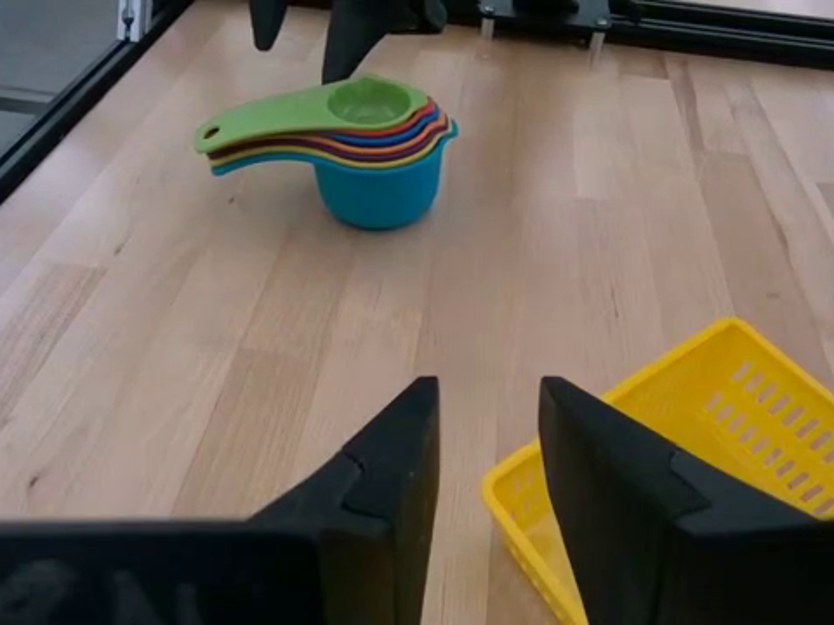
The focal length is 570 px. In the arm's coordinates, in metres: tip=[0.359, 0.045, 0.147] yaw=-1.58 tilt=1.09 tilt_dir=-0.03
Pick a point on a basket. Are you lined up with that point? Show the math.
Basket: at (734, 434)
Spot straight below the gripper: (453, 610)
Offset right in the picture ≈ 0.135 m
Offset up in the picture ≈ 0.078 m
Picture right, in the arm's axes = (cos(yaw), sin(yaw)) = (cos(-1.58), sin(-1.58)) = (-0.009, -1.000)
Picture up, in the arm's axes = (-sin(yaw), cos(yaw)) = (1.000, -0.009)
Move = offset right · picture right + offset up · picture up = 0.135 · (-0.009, -1.000) + 0.078 · (1.000, -0.009) = (0.077, -0.136) m
Goal = tip + move = (0.359, 0.045) + (0.077, -0.136) = (0.436, -0.091) m
Distance to move = √(0.077² + (-0.136)²) = 0.156 m
Lined up (within 0.02 m)? 0.156 ≥ 0.02, so no
